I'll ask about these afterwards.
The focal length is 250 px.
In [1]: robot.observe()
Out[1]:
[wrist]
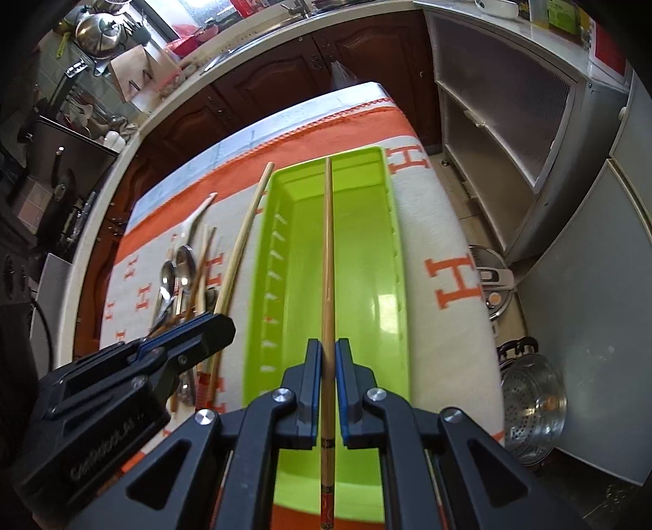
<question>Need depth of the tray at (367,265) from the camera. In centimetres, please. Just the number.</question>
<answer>21.5</answer>
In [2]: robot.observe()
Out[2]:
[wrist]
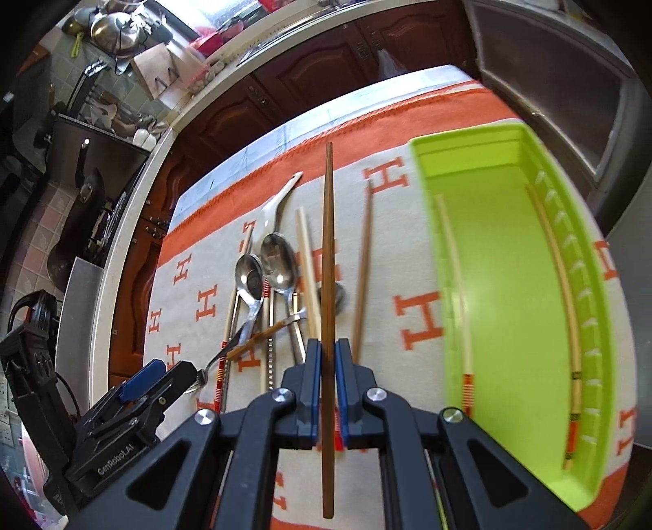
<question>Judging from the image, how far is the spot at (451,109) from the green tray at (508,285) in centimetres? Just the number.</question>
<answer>23.2</answer>
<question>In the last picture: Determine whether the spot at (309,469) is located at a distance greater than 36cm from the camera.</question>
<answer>No</answer>
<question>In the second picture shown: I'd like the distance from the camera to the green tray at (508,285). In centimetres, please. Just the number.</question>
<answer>15.0</answer>
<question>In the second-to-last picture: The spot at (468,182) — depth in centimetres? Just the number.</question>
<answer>75.7</answer>
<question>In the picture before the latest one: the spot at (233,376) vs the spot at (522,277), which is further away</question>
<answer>spot at (522,277)</answer>
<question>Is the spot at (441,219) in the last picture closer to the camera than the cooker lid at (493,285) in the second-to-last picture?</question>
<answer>Yes</answer>
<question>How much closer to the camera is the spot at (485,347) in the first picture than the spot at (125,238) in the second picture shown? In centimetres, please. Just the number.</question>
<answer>29.2</answer>
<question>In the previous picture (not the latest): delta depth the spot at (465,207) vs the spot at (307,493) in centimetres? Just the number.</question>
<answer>68.7</answer>
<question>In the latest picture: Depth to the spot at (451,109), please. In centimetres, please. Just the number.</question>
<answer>22.8</answer>
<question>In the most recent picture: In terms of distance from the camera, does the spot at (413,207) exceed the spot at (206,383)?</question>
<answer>No</answer>
